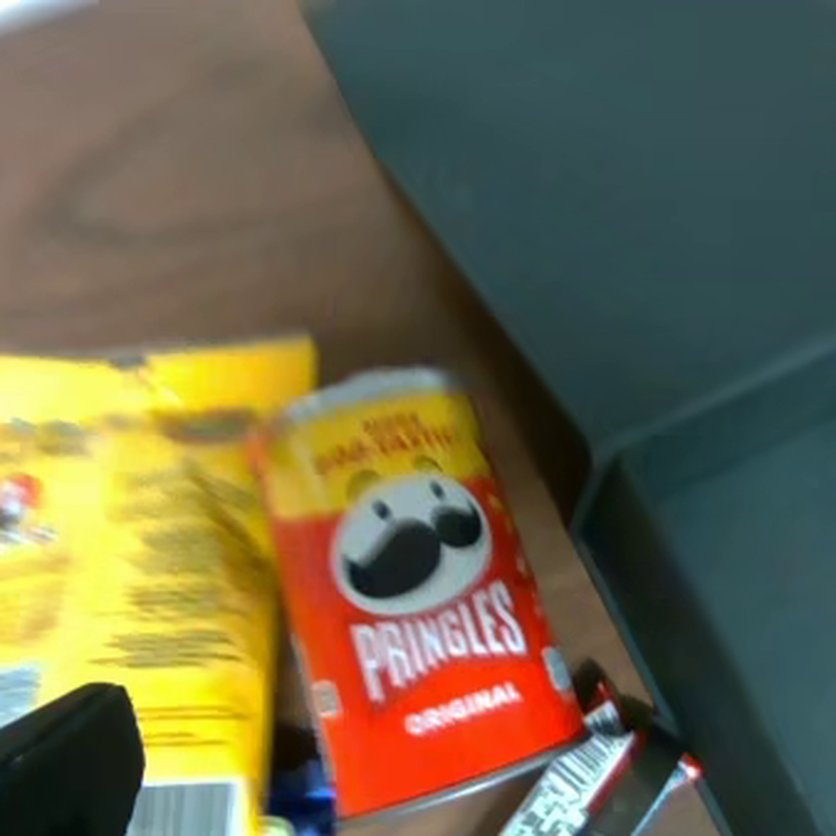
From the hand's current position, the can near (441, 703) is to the left.
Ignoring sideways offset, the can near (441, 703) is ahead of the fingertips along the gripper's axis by 6.8 centimeters.
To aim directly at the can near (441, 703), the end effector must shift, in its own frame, down.
